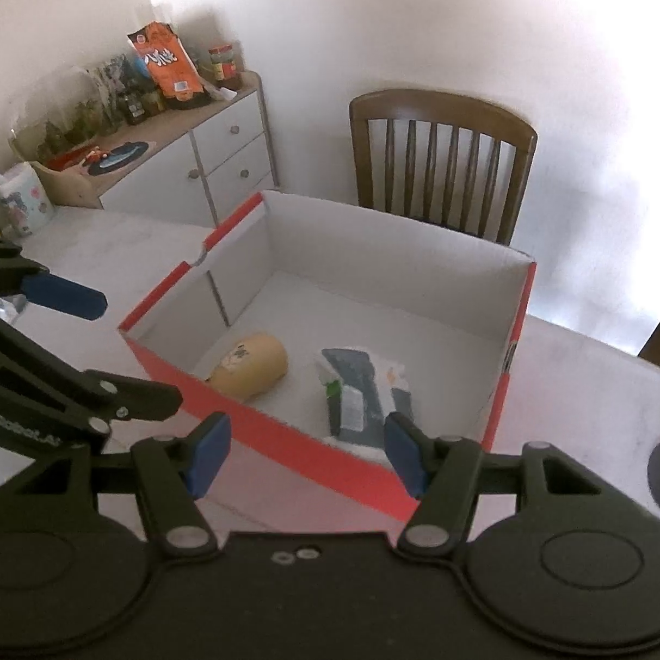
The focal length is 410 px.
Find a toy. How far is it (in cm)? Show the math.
Position in the image: (253, 368)
Edges: (229, 349), (272, 389)
Size in pixels = sqrt((272 - 229)^2 + (389 - 349)^2) = 59 px
Actual size: about 5.3 cm
Depth = focal length * actual size / size in pixels = 410 * 5.3 / 59 = 36.8 cm
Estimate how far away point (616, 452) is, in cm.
27.9
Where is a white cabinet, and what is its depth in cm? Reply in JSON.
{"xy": [223, 172], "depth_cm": 98.7}
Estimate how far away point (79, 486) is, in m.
0.065
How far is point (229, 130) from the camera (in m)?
0.944
